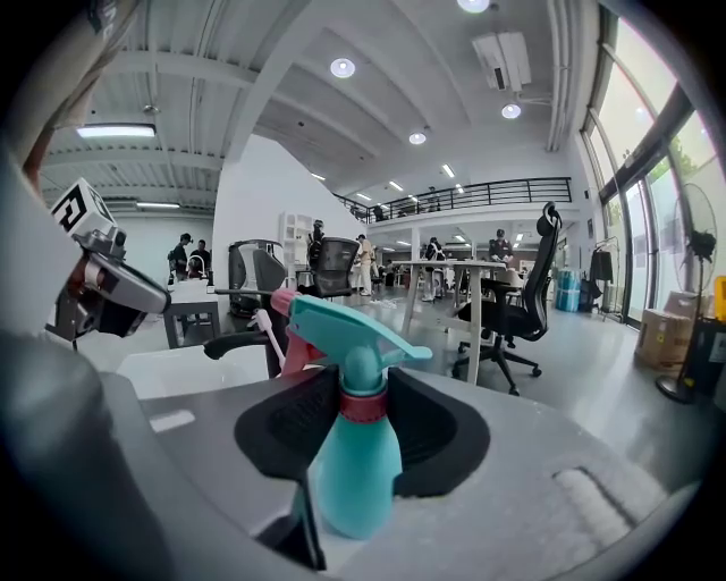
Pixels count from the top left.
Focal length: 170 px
<question>What's the distance to pixel x=413, y=224 from the camera position?</question>
<answer>584 cm</answer>
<question>If I drew a straight line from pixel x=247, y=185 to pixel x=256, y=152, how long would it be?</question>
<answer>80 cm</answer>
<question>Say how far pixel x=413, y=224 is from pixel x=479, y=247.</question>
<answer>343 cm</answer>
